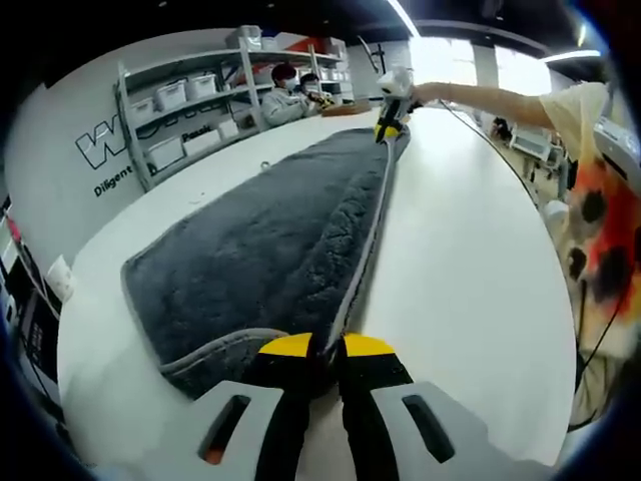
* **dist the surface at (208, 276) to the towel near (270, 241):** 3 in
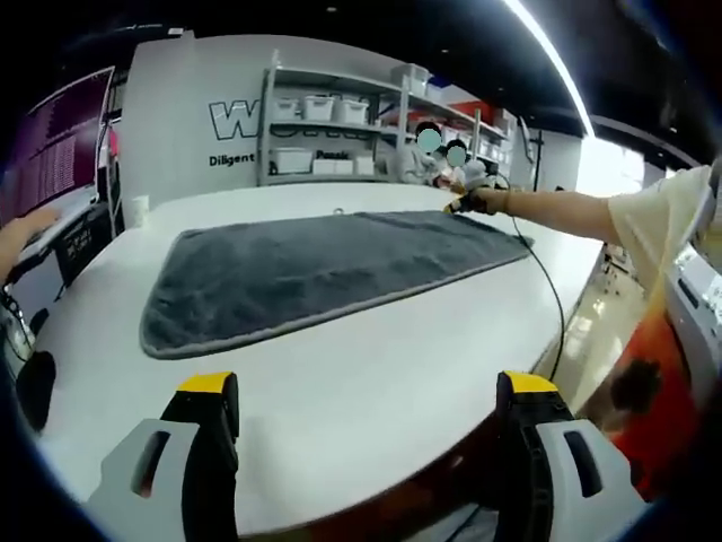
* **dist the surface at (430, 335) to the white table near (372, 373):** 3 in
